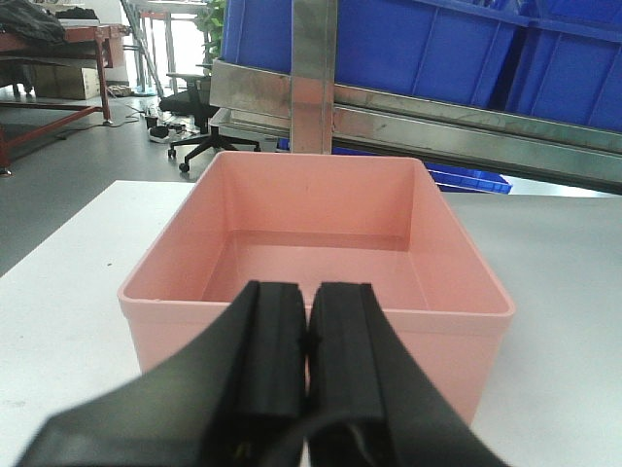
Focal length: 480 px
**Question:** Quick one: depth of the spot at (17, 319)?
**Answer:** 16.8 inches

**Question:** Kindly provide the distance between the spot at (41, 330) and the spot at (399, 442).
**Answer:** 17.0 inches

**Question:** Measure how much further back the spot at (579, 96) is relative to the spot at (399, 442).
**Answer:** 27.3 inches

